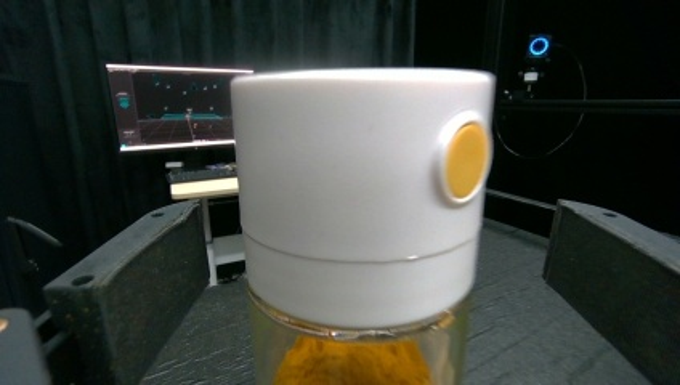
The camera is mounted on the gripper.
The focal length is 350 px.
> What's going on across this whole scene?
A clear container with a large white top fills the middle of the view, with dark gripper jaws on either side. Behind it, a lit screen stands by a pale desk in front of dark curtains. At the upper right, a device with a glowing blue ring stands out against the black background.
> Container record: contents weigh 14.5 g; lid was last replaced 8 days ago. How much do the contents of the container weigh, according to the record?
The contents weigh 14.5 g.
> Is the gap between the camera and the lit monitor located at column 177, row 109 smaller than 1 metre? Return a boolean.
false
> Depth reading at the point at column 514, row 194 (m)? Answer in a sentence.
Looking through the camera, the point at column 514, row 194 is about 1.33 metres away.
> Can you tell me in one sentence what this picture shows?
A glass container with a white lid and yellow-orange contents stands close to the camera between two dark gripper jaws, with a lit monitor in the background.
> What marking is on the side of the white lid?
A yellow-orange oval with a white rim
